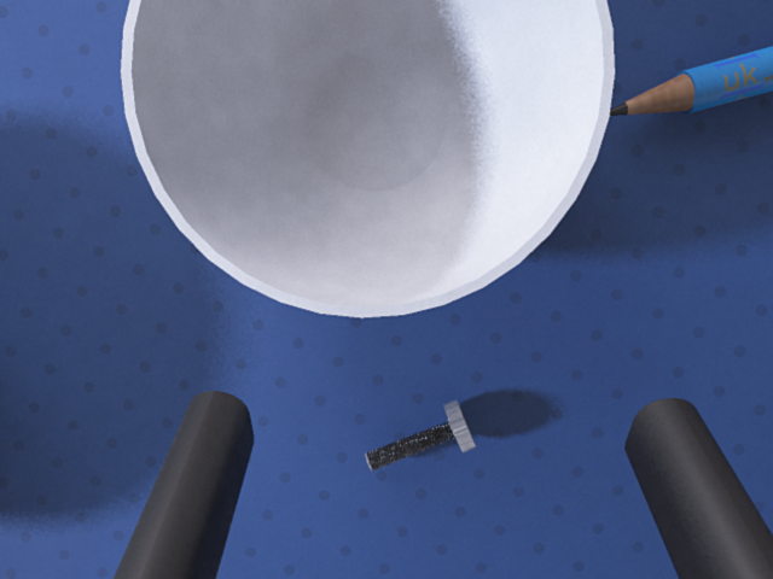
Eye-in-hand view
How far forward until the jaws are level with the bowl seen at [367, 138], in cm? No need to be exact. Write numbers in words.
Twelve centimetres.

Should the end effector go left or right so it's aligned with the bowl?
Left.

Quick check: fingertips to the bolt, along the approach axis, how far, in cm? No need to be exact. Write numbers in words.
Six centimetres.

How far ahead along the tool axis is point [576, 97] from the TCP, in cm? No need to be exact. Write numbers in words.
Nine centimetres.

